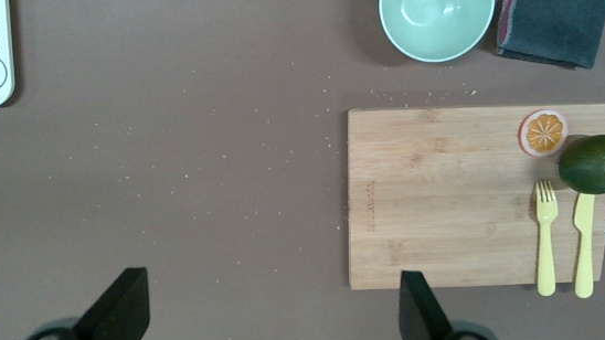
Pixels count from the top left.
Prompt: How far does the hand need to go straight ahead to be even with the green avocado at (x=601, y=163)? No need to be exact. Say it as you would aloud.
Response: Twenty-nine centimetres

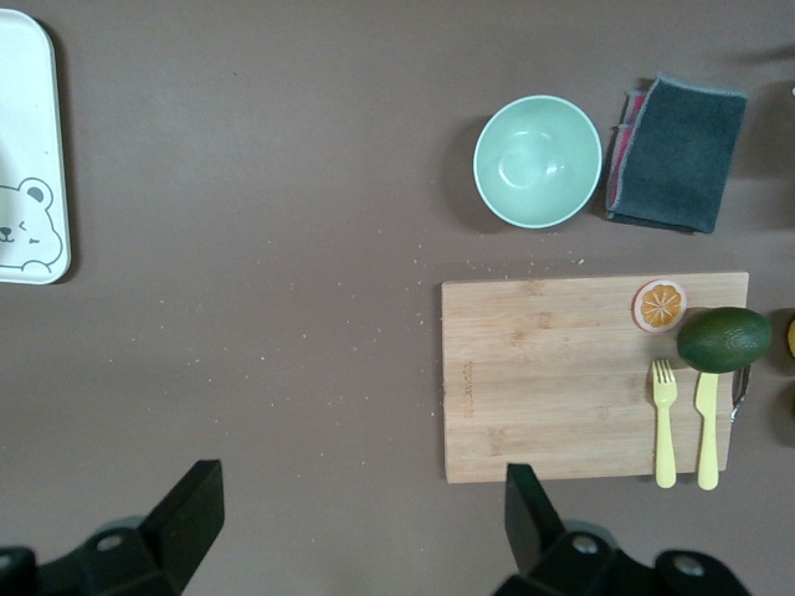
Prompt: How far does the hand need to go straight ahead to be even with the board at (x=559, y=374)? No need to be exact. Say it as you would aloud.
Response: Thirty-six centimetres

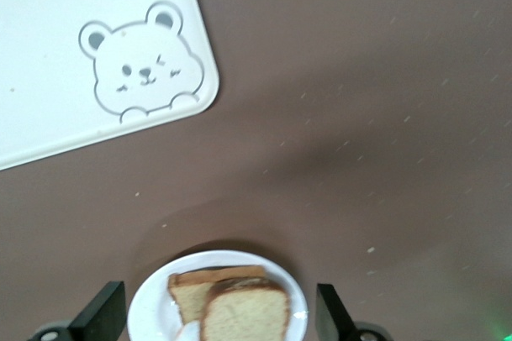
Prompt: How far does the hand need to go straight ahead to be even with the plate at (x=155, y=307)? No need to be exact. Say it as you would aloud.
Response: Twenty-three centimetres

